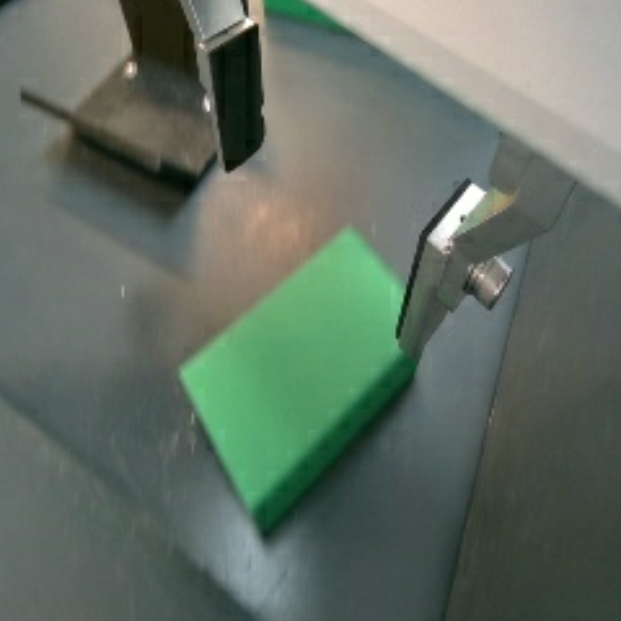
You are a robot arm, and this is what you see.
Could you estimate how far point (x=288, y=272) is from the camera?
24.2 cm.
Can you see whether point (x=27, y=596) or point (x=166, y=296) is farther from the camera?
Point (x=166, y=296).
Point (x=591, y=342) vs point (x=213, y=99), which is nearer the lens?
Point (x=213, y=99).
